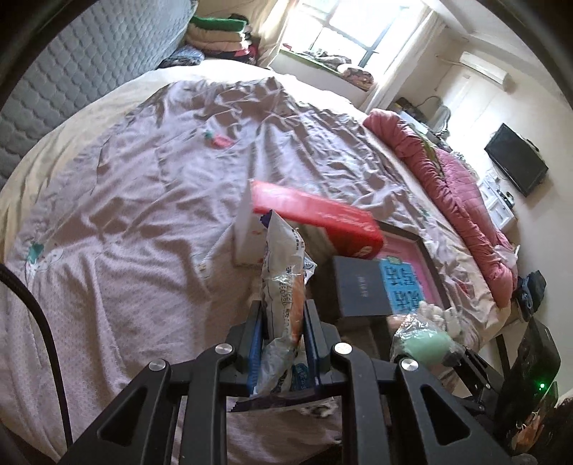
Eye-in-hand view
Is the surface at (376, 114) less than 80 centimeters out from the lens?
no
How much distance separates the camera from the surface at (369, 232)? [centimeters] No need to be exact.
I'd say 26 centimeters.
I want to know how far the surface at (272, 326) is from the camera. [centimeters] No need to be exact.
I'd estimate 10 centimeters.
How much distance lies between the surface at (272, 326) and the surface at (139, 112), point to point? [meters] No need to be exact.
Just about 0.53 meters.
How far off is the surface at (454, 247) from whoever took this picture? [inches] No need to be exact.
Somewhere near 24 inches.
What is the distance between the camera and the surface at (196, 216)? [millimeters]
Somewhere near 261 millimeters.
